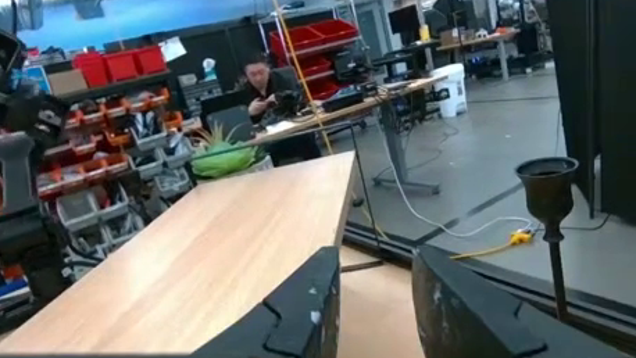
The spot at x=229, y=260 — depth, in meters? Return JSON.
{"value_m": 0.30}
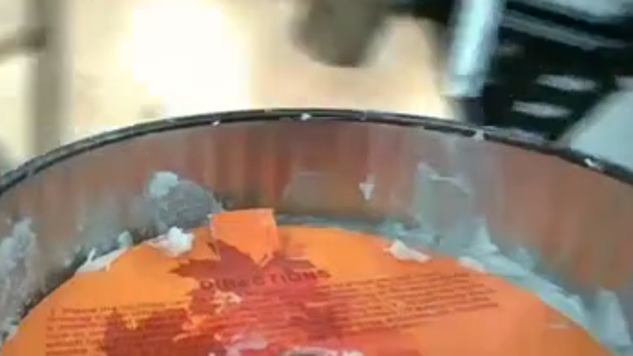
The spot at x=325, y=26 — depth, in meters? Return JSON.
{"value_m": 0.51}
